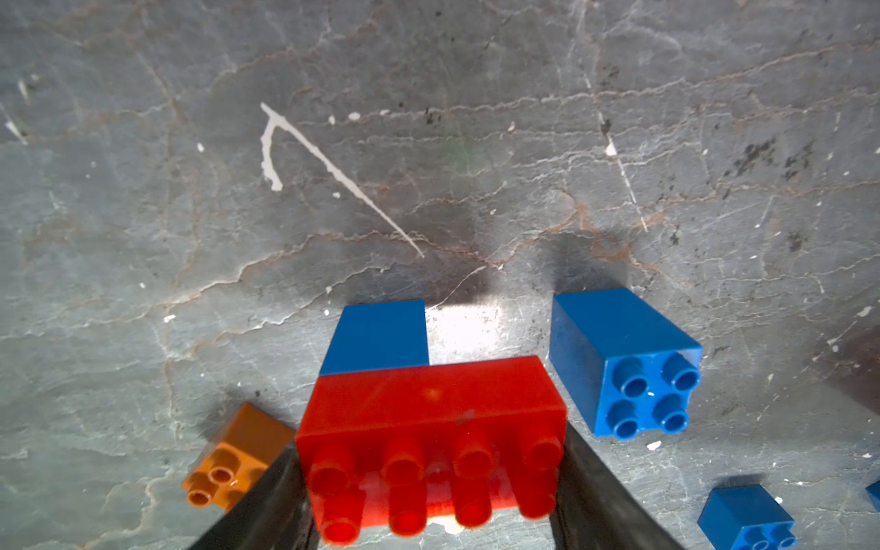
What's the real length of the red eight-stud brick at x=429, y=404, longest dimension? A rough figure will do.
The span of the red eight-stud brick at x=429, y=404 along its longest direction is 0.06 m.
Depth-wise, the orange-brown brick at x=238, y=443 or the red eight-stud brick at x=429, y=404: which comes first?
Looking at the orange-brown brick at x=238, y=443 and the red eight-stud brick at x=429, y=404, what sits nearer the lens is the red eight-stud brick.
